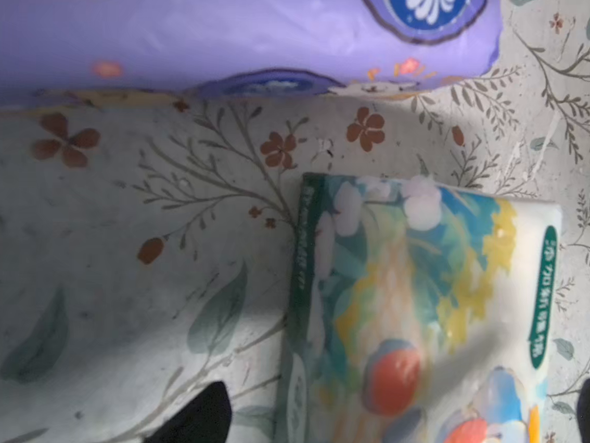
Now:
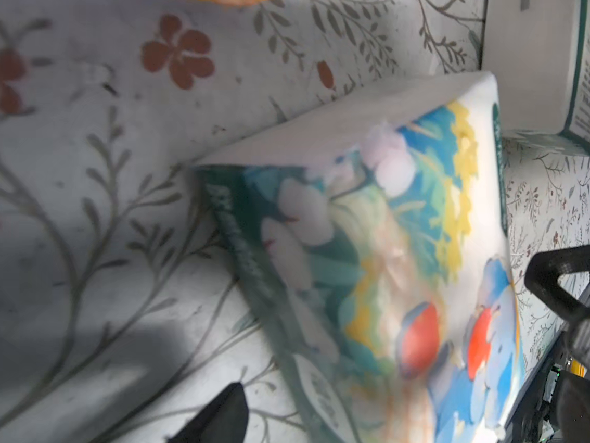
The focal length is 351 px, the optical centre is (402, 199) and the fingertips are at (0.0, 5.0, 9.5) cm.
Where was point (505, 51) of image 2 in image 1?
out of view
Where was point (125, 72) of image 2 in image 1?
[338, 142]
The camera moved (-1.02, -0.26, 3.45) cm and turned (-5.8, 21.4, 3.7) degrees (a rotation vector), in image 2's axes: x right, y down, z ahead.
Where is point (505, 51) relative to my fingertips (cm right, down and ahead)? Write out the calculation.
In image 1: out of view, so can't triangulate
Depth ≈ 20.6 cm
Right of the camera ≈ 6.1 cm
Down from the camera ≈ -8.1 cm
Offset = (right, down, depth) − fingertips = (6.1, -8.1, 20.6) − (0.0, 5.0, 9.5) = (6.1, -13.1, 11.1) cm
Between the fingers? no
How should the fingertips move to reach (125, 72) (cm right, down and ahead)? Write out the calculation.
In image 1: (338, 142)
Lens distortion: small
Corrected for the turn = (338, 142) rotated by (5.8, -21.4, -3.7) degrees = (175, 102)
Parallax in x = 175 − 125 = 50 px
Pixels from centre = 175 − 402 = -227 px
Depth = (focal length × move right − pixels from centre × move ahead) / parallax = (351 × (-1.02) − (-227) × 3.45) / 50 = (-358.02 − (-783.15)) / 50 = 425.13 / 50 = 8.5 cm
Right of the camera ≈ -6.7 cm
Down from the camera ≈ -2.9 cm
Offset = (right, down, depth) − fingertips = (-6.7, -2.9, 8.5) − (0.0, 5.0, 9.5) = (-6.7, -7.9, -1.0) cm
Between the fingers? no
